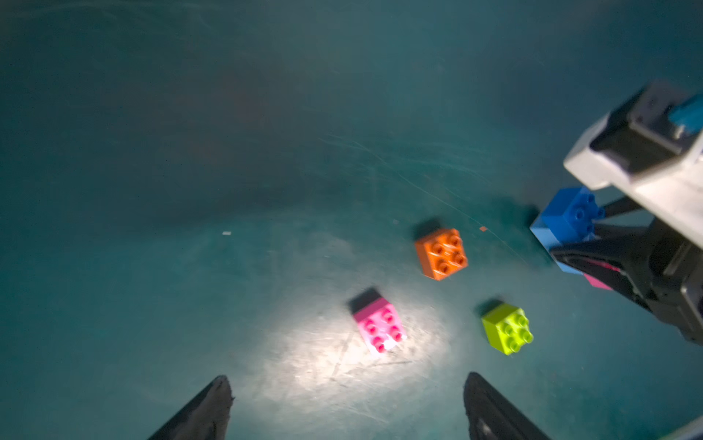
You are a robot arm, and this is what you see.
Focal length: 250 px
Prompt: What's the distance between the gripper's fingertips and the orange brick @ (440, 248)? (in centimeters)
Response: About 13.7 centimeters.

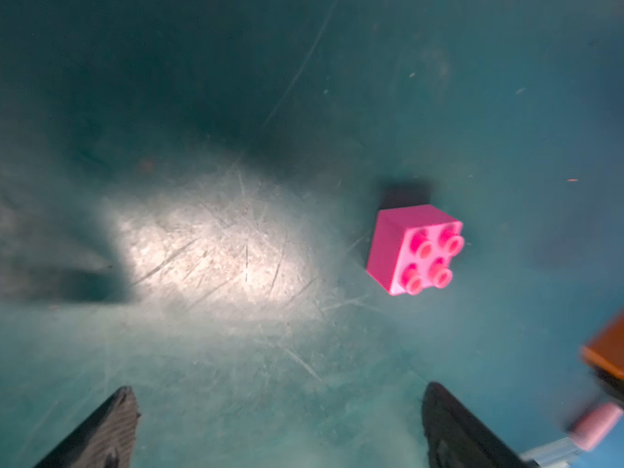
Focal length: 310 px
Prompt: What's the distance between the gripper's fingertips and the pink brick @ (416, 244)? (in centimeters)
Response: About 7.5 centimeters.

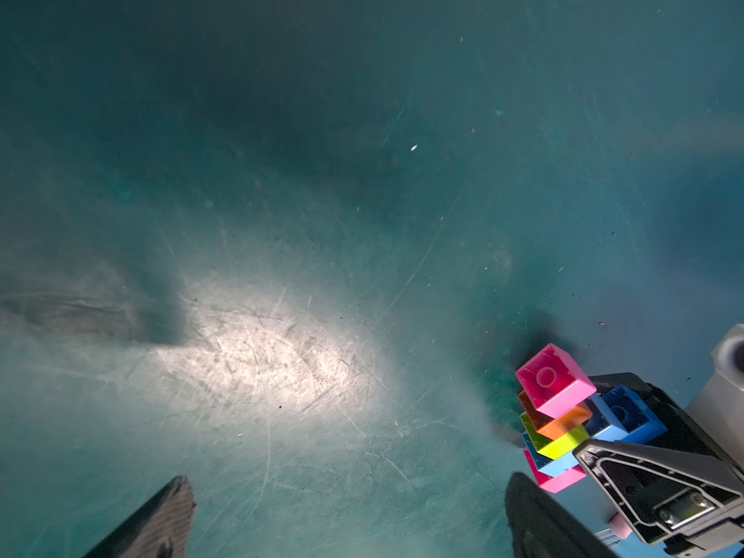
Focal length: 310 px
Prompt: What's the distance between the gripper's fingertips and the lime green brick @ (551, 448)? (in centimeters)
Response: About 19.2 centimeters.

